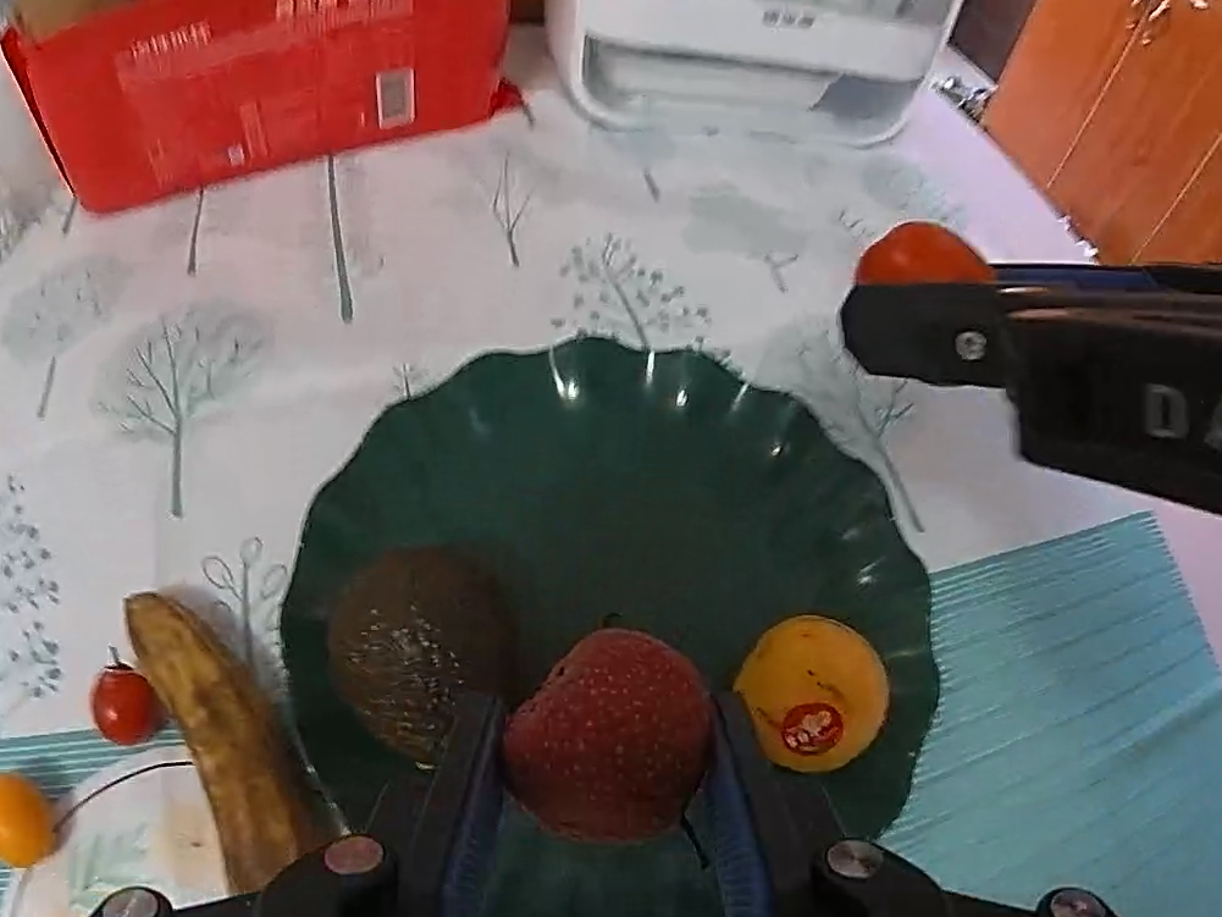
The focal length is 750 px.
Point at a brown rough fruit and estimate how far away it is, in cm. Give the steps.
Pixel: (412, 647)
Opposite edges: (350, 707), (493, 579)
Span in pixels = √((493 − 350)² + (707 − 579)²) = 192 px
True span ≈ 6.0 cm
Depth = focal length × true span ÷ span in pixels = 750 × 6.0 ÷ 192 = 23.4 cm
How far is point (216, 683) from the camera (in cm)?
22.8
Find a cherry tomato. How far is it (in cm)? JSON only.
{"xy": [121, 702], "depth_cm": 22.7}
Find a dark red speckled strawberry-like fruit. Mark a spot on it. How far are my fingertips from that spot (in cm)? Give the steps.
Where the fingertips would meet: at (589, 722), depth ≈ 13.1 cm
Dark red speckled strawberry-like fruit: at (603, 729), depth ≈ 10.0 cm
Forward = object depth − fingertip depth = 10.0 − 13.1 = -3.1 cm
Right of the fingertips ≈ 0.2 cm
Down from the fingertips ≈ -0.7 cm
Total distance = √(forward² + right² + down²) = √((-3.1)² + 0.2² + (-0.7)²) = 3.2 cm
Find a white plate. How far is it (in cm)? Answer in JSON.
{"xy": [110, 850], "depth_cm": 22.0}
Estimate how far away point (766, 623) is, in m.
0.281
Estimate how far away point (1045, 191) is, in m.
1.675
